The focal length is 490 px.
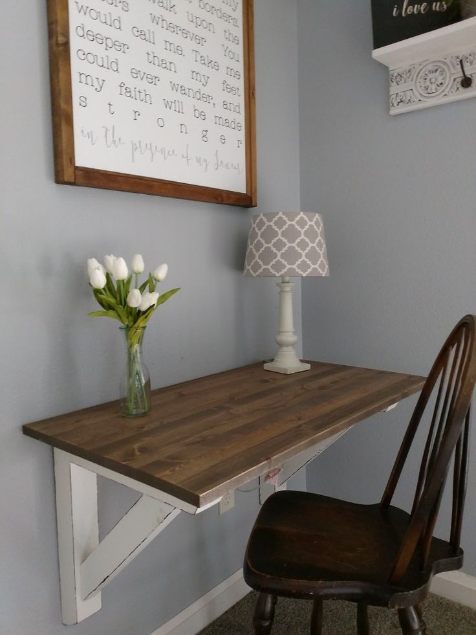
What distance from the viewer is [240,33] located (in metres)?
1.57

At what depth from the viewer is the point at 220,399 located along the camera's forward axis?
1.22m

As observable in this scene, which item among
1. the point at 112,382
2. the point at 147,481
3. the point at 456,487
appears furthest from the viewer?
the point at 112,382

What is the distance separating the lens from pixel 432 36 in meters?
1.42

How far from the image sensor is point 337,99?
1.78 m

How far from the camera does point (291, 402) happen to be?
1181 millimetres

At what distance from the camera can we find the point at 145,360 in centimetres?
134

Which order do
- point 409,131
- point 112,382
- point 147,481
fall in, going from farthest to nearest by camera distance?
point 409,131, point 112,382, point 147,481

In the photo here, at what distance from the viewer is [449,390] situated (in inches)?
39.5

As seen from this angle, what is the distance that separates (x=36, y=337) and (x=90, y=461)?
34 centimetres

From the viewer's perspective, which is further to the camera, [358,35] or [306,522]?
[358,35]

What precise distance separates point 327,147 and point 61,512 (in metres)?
1.48

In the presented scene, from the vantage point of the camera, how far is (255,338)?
67.6 inches

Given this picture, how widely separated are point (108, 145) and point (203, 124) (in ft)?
1.18

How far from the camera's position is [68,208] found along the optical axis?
1.16 meters

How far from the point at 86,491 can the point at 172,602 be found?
56 centimetres

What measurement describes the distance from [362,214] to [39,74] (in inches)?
44.0

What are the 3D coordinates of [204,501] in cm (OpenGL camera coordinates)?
(-5, -27, -73)

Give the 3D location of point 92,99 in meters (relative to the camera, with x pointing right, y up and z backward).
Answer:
(-0.34, 0.52, -1.16)

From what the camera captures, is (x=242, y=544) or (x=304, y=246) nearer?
(x=304, y=246)

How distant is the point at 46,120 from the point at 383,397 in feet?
3.37

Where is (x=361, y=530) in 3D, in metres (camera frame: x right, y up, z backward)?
(0.27, -0.46, -1.06)

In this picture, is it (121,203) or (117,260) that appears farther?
(121,203)
